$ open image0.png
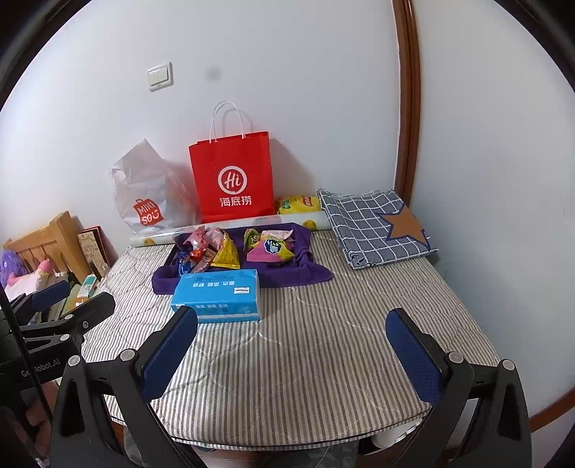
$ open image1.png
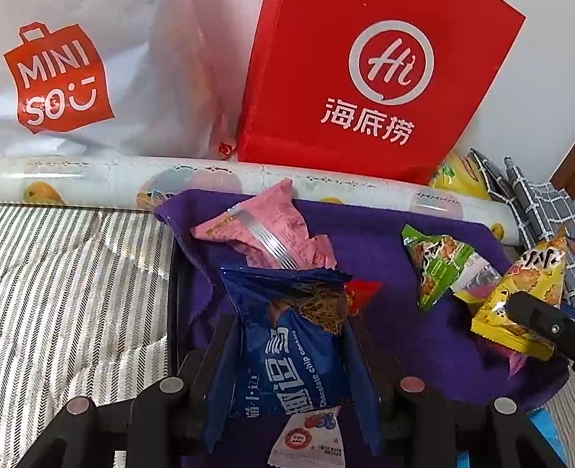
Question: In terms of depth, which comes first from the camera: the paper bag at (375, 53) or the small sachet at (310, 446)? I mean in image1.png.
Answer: Of the paper bag at (375, 53) and the small sachet at (310, 446), the lower depth value goes to the small sachet.

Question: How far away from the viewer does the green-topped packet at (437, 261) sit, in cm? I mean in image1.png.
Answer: The estimated depth of the green-topped packet at (437, 261) from the camera is 24.0 centimeters.

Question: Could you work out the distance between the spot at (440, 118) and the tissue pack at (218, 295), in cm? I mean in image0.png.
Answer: The distance of the spot at (440, 118) from the tissue pack at (218, 295) is about 72.0 centimeters.

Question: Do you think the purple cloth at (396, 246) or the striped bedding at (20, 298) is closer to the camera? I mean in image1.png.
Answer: For the purple cloth at (396, 246) versus the striped bedding at (20, 298), closer to the camera is the striped bedding.

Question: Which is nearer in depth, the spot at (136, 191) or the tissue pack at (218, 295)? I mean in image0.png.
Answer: Comparing the spot at (136, 191) with the tissue pack at (218, 295), the nearer to the camera is the tissue pack at (218, 295).

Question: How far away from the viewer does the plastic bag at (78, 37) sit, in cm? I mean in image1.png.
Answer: In camera coordinates, the plastic bag at (78, 37) has a depth of 15.5 centimeters.

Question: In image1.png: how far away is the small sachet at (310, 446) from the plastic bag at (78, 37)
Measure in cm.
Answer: The plastic bag at (78, 37) and the small sachet at (310, 446) sit about 29.1 centimeters from each other.

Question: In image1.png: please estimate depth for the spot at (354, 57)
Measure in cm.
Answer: Looking through the camera, the spot at (354, 57) is about 24.5 centimeters away.

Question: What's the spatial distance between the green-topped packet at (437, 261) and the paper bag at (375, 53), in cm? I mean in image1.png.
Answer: From the green-topped packet at (437, 261) to the paper bag at (375, 53) it is 18.6 centimeters.

